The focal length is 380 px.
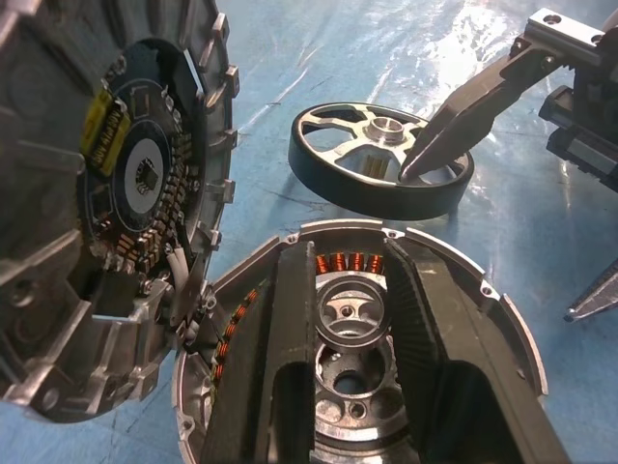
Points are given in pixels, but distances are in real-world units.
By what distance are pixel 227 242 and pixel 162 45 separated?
0.336 ft

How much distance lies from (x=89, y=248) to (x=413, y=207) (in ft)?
0.394

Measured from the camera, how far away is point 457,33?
0.300 meters

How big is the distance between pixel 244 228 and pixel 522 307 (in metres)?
0.118

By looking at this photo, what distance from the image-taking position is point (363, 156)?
171 mm

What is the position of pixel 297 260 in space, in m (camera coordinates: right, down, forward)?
(-0.003, 0.006, 0.085)

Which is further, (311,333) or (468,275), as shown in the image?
(468,275)

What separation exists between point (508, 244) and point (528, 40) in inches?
3.17

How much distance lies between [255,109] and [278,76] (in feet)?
0.142

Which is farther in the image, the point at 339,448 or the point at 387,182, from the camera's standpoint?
the point at 387,182

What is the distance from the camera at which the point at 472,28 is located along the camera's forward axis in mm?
304

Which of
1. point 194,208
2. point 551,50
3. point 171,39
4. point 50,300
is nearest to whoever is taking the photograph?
point 50,300

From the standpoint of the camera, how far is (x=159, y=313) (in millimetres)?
91

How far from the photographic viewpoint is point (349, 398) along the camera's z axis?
0.095 metres

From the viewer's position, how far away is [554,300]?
0.143m

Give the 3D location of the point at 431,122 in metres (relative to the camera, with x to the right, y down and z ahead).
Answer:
(0.046, -0.042, 0.146)

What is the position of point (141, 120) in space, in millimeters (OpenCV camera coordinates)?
(-34, -23, 77)

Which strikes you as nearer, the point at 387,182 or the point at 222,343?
the point at 222,343

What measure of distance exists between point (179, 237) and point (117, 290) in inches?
1.13

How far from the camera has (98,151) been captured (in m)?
0.065

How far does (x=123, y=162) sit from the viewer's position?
2.88 inches

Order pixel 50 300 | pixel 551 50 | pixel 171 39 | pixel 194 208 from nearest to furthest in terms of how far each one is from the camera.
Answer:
1. pixel 50 300
2. pixel 171 39
3. pixel 194 208
4. pixel 551 50

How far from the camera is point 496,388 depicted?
5.5 cm
